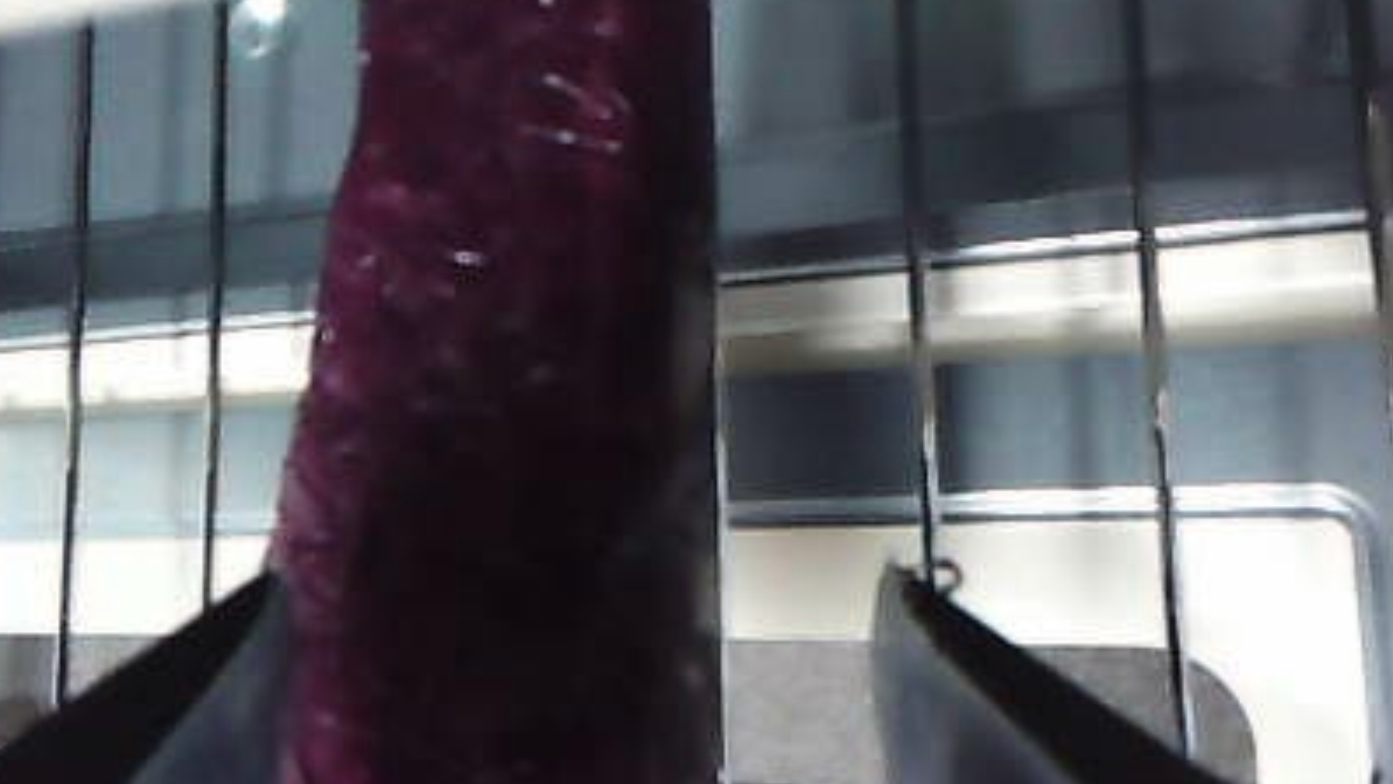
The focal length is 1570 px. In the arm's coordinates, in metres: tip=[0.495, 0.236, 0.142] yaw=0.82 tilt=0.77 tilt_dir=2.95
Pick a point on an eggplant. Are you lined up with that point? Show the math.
Eggplant: at (491, 547)
Going straight down, the gripper lands at: (594, 611)
Gap right in the picture ≈ -0.004 m
Gap up in the picture ≈ 0.004 m
Picture right, in the arm's axes = (cos(yaw), sin(yaw)) = (cos(0.82), sin(0.82)) = (0.682, 0.731)
Picture up, in the arm's axes = (-sin(yaw), cos(yaw)) = (-0.731, 0.682)
Move = gap right × picture right + gap up × picture up = -0.004 × (0.682, 0.731) + 0.004 × (-0.731, 0.682) = (-0.006, 0.000) m
New position = tip + move = (0.495, 0.236) + (-0.006, 0.000) = (0.489, 0.236) m
Distance to move = √((-0.006)² + 0.000²) = 0.006 m
Lined up (within 0.02 m)? 0.006 < 0.02, so yes
